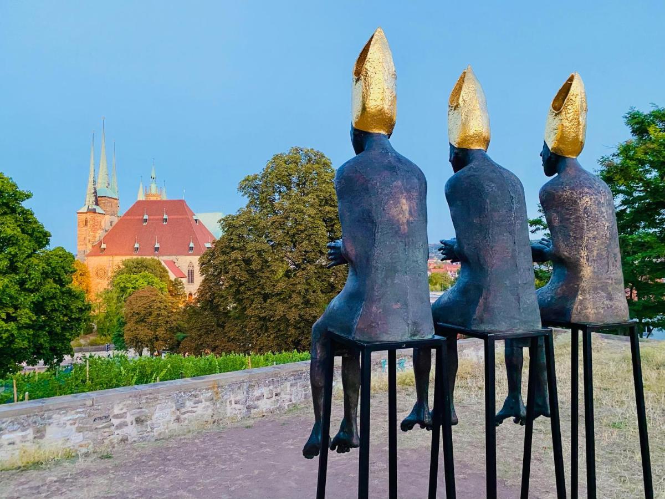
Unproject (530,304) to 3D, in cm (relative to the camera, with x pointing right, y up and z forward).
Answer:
(131, -36, 327)

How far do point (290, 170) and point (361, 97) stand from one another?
16.6 metres

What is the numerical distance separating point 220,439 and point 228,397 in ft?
2.59

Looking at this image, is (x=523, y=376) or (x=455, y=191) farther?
(x=523, y=376)

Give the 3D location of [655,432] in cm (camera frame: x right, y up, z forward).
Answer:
(431, -243, 658)

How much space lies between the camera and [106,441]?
6.31 m

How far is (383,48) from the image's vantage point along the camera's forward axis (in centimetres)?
317

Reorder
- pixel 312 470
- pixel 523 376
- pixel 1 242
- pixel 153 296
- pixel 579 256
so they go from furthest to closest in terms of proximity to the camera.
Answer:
pixel 153 296 → pixel 1 242 → pixel 523 376 → pixel 312 470 → pixel 579 256

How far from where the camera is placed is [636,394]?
3.64 m

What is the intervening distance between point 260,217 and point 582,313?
1602cm

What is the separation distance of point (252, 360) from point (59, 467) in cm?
396

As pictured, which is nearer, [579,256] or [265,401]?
[579,256]

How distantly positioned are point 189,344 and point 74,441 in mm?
14120

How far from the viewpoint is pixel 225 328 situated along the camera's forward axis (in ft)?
63.4

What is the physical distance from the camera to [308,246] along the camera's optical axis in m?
17.8

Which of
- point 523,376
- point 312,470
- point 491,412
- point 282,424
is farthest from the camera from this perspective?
point 523,376

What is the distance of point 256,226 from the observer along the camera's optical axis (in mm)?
18625

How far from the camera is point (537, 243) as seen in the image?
393cm

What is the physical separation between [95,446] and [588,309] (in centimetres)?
588

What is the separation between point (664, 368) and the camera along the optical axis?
9672 mm

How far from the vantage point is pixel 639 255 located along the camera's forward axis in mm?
13625

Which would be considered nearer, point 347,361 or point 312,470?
point 347,361

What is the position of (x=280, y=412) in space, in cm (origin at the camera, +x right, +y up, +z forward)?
(-86, -270, 816)
